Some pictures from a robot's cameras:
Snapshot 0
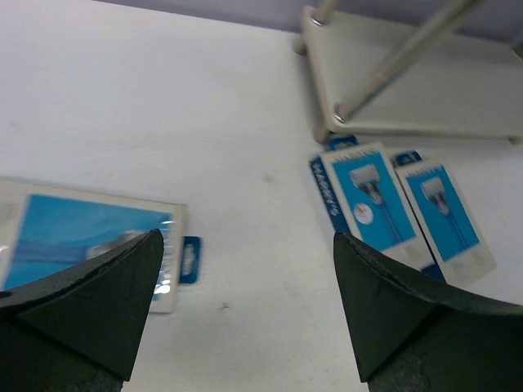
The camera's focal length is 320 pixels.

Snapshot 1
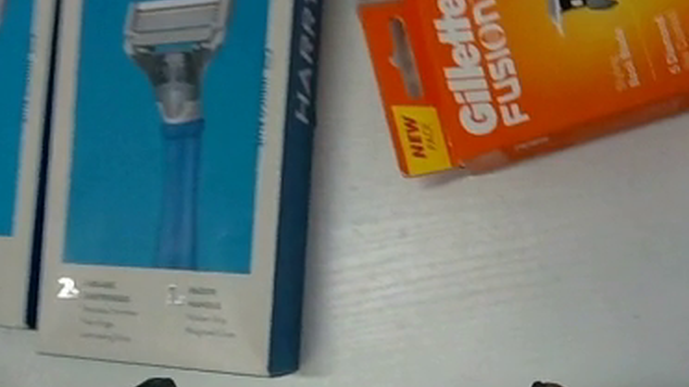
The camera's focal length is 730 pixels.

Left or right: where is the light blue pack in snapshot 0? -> right
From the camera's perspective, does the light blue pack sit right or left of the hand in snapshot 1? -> left
